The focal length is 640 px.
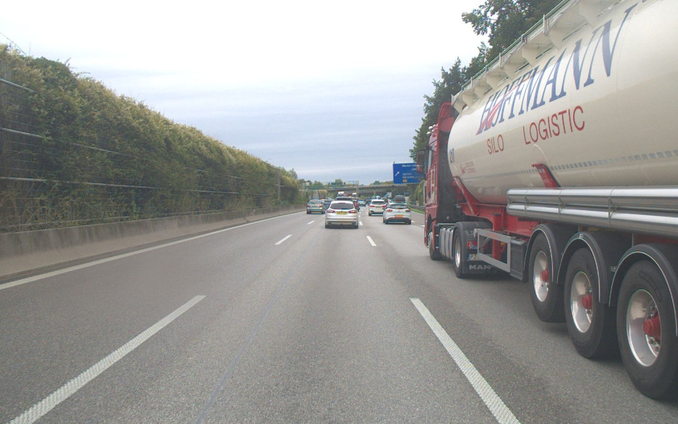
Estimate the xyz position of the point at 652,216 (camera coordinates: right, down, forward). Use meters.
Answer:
(2.55, 0.03, 5.15)

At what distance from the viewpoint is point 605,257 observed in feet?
19.6

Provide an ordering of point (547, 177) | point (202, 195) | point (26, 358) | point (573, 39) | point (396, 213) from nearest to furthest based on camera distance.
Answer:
point (26, 358)
point (573, 39)
point (547, 177)
point (202, 195)
point (396, 213)

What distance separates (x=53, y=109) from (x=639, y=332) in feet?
47.9

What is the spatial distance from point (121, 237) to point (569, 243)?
49.1ft

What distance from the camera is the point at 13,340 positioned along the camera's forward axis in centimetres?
685

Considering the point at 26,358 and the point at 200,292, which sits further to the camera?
the point at 200,292

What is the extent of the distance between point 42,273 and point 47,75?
521 cm

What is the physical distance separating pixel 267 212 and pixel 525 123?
4458cm

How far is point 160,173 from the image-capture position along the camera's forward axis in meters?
24.7

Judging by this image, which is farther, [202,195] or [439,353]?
[202,195]

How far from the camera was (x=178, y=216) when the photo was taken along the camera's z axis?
25575 millimetres

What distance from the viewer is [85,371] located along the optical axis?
5.70m

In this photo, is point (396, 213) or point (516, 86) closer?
point (516, 86)

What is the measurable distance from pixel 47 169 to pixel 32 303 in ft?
24.8

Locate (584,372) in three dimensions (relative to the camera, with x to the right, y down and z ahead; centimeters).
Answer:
(222, 139, 577)

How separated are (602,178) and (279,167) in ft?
209

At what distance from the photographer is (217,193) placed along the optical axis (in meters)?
36.2

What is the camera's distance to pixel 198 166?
103 ft

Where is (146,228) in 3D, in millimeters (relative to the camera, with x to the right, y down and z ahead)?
(-6426, 529, 21310)

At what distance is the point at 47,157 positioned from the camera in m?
15.6

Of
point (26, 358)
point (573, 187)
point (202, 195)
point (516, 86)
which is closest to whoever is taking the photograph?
point (26, 358)

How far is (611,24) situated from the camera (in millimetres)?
6561
